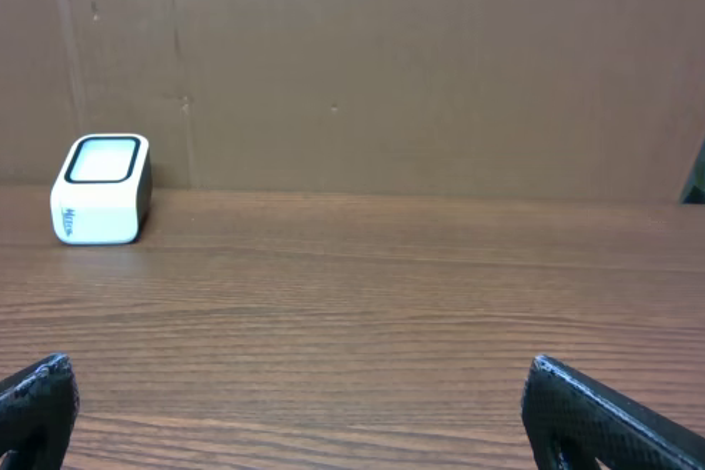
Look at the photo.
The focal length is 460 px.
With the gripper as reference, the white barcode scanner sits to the left.
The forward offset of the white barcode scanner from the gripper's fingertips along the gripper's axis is 0.384 metres.
